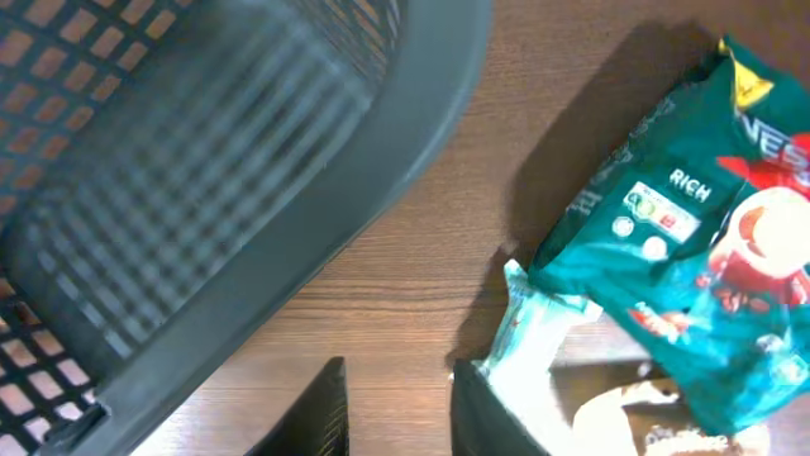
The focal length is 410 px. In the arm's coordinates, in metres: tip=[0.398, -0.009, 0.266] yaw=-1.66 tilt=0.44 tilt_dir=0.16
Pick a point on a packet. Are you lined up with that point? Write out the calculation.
Packet: pixel (676, 246)
Going straight down, the gripper lands at: (437, 264)
Offset right in the picture ≈ 0.164 m
Offset up in the picture ≈ 0.022 m
Picture right, in the arm's axes = (cos(yaw), sin(yaw)) = (cos(-1.66), sin(-1.66)) = (-0.089, -0.996)
Picture up, in the arm's axes = (-sin(yaw), cos(yaw)) = (0.996, -0.089)
Move = offset right × picture right + offset up × picture up = 0.164 × (-0.089, -0.996) + 0.022 × (0.996, -0.089) = (0.007, -0.165) m
Target = tip + move = (0.398, -0.009) + (0.007, -0.165) = (0.405, -0.174) m
Distance to move = √(0.007² + (-0.165)²) = 0.165 m
Lined up (within 0.02 m)? 0.165 ≥ 0.02, so no
